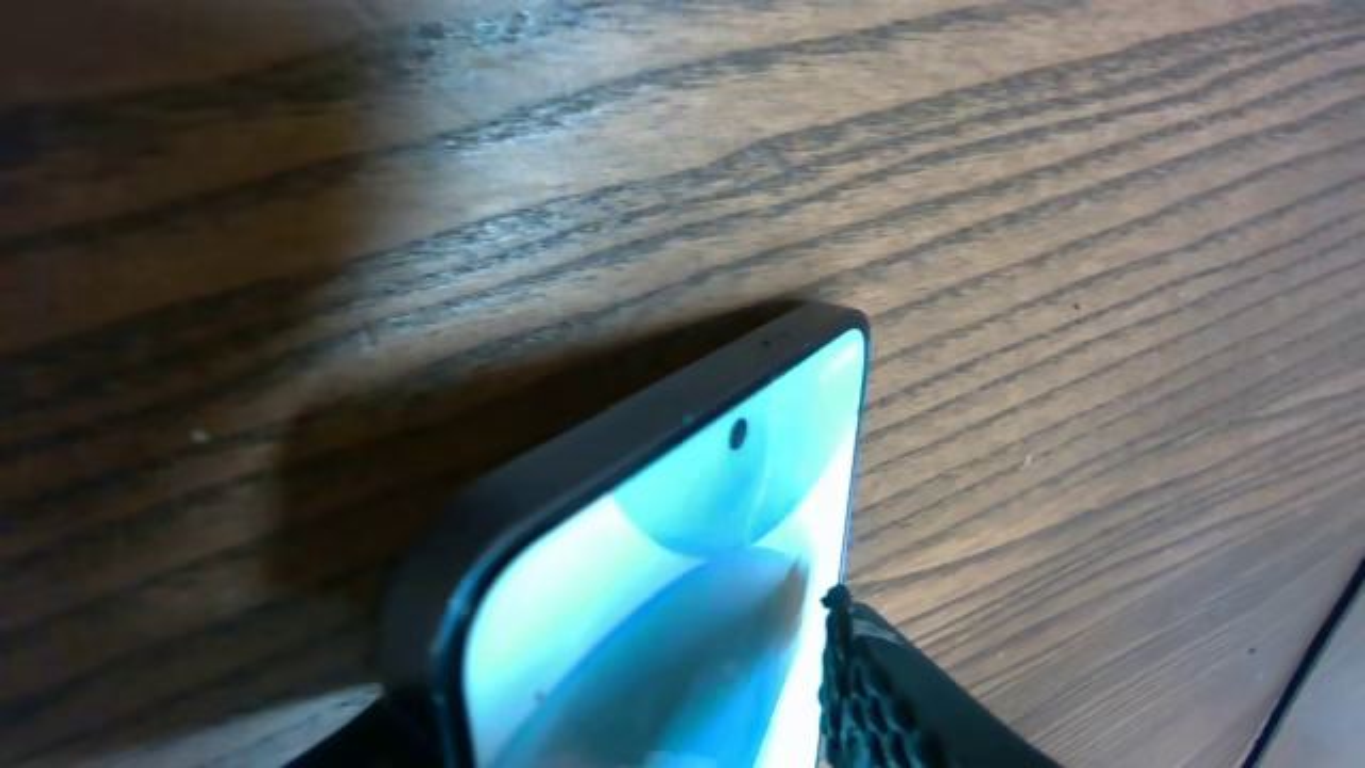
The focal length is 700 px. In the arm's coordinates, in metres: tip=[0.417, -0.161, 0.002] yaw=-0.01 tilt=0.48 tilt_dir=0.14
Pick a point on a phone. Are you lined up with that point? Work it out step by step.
Phone: at (604, 615)
Going straight down, the gripper lands at: (677, 630)
Gap right in the picture ≈ -0.016 m
Gap up in the picture ≈ 0.022 m
Picture right, in the arm's axes = (cos(yaw), sin(yaw)) = (cos(-0.01), sin(-0.01)) = (1.000, -0.010)
Picture up, in the arm's axes = (-sin(yaw), cos(yaw)) = (0.010, 1.000)
Move = gap right · picture right + gap up · picture up = -0.016 · (1.000, -0.010) + 0.022 · (0.010, 1.000) = (-0.016, 0.022) m
Goal = tip + move = (0.417, -0.161) + (-0.016, 0.022) = (0.401, -0.139) m
Length of the move = √((-0.016)² + 0.022²) = 0.027 m
Lined up (within 0.02 m)? 0.027 ≥ 0.02, so no
